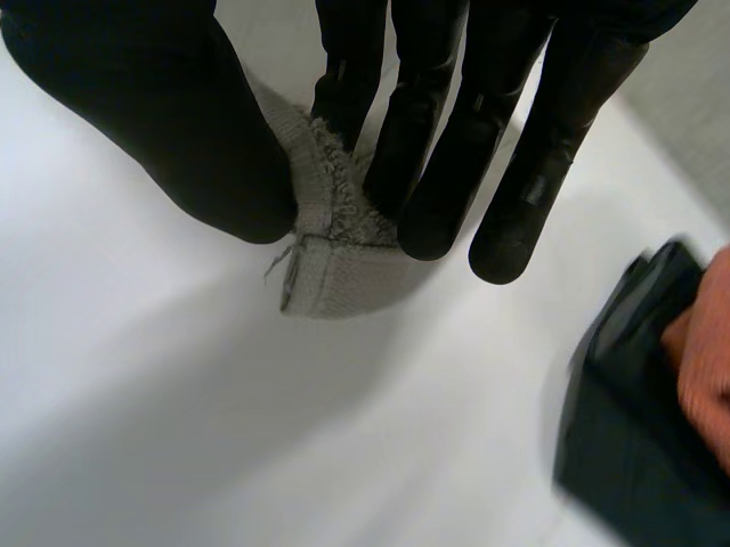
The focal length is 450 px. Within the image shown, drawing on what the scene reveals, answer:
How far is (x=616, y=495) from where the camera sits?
0.255 m

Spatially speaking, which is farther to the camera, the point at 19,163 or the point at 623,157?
the point at 623,157

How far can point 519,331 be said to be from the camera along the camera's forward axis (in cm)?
30.7

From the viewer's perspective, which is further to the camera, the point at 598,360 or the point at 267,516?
the point at 598,360

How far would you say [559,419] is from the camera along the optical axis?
0.936ft

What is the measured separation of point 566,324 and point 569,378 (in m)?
0.045

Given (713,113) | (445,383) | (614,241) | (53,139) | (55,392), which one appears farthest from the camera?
(713,113)

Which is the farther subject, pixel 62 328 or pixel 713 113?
pixel 713 113

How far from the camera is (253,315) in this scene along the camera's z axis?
0.221 metres

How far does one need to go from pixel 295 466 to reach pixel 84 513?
0.271 ft

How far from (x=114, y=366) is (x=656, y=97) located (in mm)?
694

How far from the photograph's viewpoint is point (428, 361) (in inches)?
10.17

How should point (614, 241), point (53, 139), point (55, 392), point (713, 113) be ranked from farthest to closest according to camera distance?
point (713, 113), point (614, 241), point (53, 139), point (55, 392)

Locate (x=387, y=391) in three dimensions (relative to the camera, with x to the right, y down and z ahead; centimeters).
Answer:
(1.4, 6.4, 23.8)

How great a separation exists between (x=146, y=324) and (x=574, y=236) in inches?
14.02

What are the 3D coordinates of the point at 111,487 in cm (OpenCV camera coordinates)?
(-9.7, 8.5, 17.3)

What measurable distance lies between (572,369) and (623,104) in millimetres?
481

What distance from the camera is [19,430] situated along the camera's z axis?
167 mm

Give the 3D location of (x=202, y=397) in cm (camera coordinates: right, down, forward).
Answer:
(-7.0, 5.6, 19.7)

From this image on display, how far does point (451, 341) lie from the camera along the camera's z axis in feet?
0.897

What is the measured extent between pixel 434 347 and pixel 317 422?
86 millimetres

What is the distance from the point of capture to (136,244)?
20.9 centimetres

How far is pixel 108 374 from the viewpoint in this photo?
0.182m
